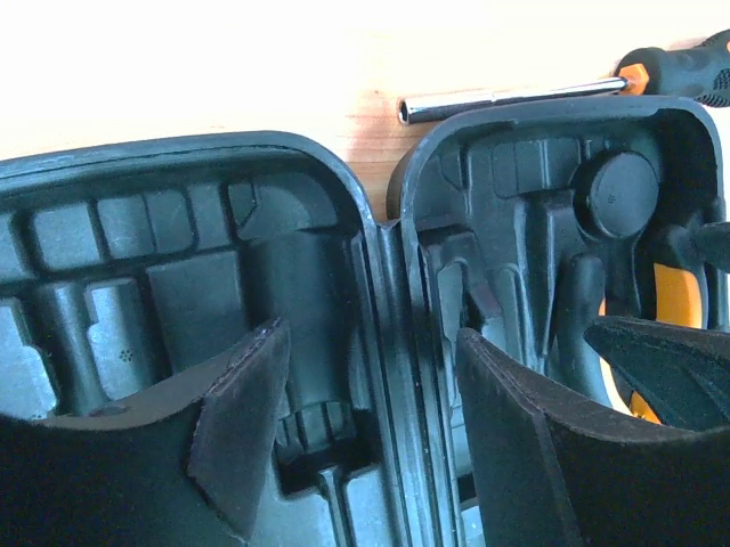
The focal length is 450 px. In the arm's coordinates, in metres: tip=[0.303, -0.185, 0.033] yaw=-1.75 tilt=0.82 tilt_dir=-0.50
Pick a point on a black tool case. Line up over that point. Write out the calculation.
Black tool case: at (191, 279)
Spot straight below the gripper: (369, 332)
Offset right in the picture: about -0.056 m
Offset up in the picture: about 0.017 m
Picture right, in the arm's axes = (cos(yaw), sin(yaw)) = (cos(-1.75), sin(-1.75)) = (-0.178, -0.984)
Picture up, in the arm's axes = (-sin(yaw), cos(yaw)) = (0.984, -0.178)
Move = offset right * picture right + offset up * picture up = -0.056 * (-0.178, -0.984) + 0.017 * (0.984, -0.178) = (0.027, 0.052) m
Goal = tip + move = (0.303, -0.185) + (0.027, 0.052) = (0.330, -0.133) m
Length of the move = sqrt(0.027^2 + 0.052^2) = 0.059 m
Already lined up (within 0.02 m)? 0.059 >= 0.02, so no
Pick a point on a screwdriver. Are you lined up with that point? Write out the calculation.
Screwdriver: at (696, 73)
Spot straight below the gripper: (369, 332)
Offset right in the picture: about 0.134 m
Offset up in the picture: about 0.101 m
Picture right, in the arm's axes = (cos(yaw), sin(yaw)) = (cos(-1.75), sin(-1.75)) = (-0.178, -0.984)
Picture up, in the arm's axes = (-sin(yaw), cos(yaw)) = (0.984, -0.178)
Move = offset right * picture right + offset up * picture up = 0.134 * (-0.178, -0.984) + 0.101 * (0.984, -0.178) = (0.076, -0.150) m
Goal = tip + move = (0.303, -0.185) + (0.076, -0.150) = (0.379, -0.335) m
Length of the move = sqrt(0.076^2 + (-0.150)^2) = 0.168 m
Lined up (within 0.02 m)? 0.168 >= 0.02, so no
